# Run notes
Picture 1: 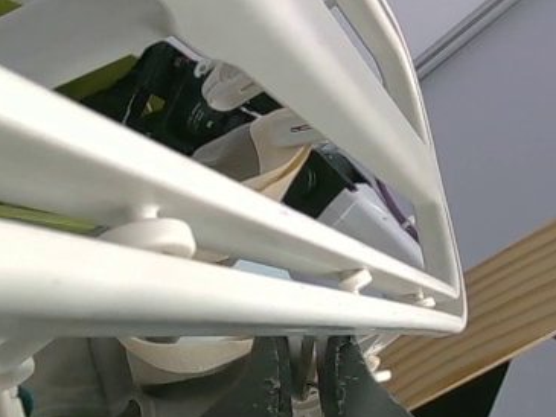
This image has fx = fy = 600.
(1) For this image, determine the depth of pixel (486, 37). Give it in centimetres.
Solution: 92.4
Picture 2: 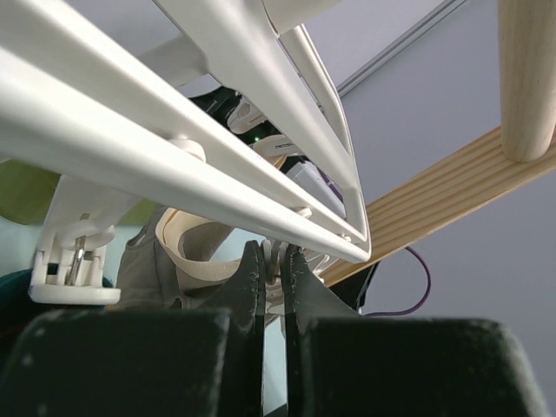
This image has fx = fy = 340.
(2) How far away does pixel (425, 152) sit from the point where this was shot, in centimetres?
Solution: 83.1
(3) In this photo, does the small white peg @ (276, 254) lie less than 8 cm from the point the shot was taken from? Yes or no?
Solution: No.
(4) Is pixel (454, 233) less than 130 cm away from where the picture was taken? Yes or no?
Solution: Yes.
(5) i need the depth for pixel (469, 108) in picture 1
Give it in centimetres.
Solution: 91.9
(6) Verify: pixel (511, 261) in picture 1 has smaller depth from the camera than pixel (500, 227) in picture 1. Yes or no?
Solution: Yes.
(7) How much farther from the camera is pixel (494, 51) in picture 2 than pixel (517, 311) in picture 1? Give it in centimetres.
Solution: 50.5
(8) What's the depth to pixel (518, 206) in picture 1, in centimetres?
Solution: 84.5
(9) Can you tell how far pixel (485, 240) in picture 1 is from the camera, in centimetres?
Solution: 86.5
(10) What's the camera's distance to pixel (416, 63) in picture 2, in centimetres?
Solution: 86.7
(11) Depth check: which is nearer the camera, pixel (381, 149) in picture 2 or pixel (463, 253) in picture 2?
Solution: pixel (463, 253) in picture 2
